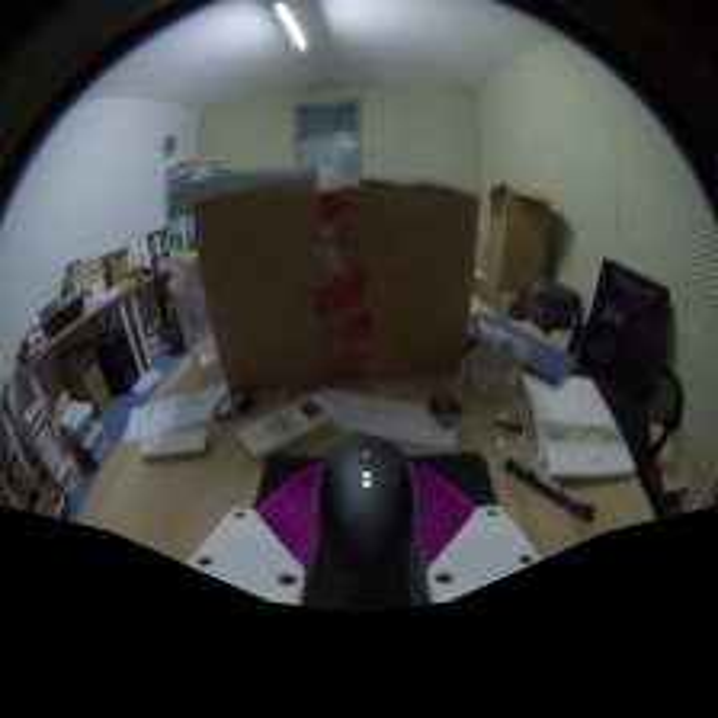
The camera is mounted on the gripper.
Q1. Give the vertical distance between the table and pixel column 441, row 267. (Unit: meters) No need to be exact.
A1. 0.19

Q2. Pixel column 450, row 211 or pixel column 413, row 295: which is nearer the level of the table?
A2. pixel column 413, row 295

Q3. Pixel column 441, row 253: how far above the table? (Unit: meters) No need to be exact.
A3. 0.21

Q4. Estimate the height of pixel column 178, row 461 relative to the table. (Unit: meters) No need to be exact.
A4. 0.00

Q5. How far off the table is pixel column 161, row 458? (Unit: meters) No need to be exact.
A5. 0.00

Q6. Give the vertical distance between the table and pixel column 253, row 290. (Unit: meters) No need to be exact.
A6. 0.17

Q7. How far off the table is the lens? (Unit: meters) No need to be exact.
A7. 0.27

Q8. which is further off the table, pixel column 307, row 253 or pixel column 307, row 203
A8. pixel column 307, row 203

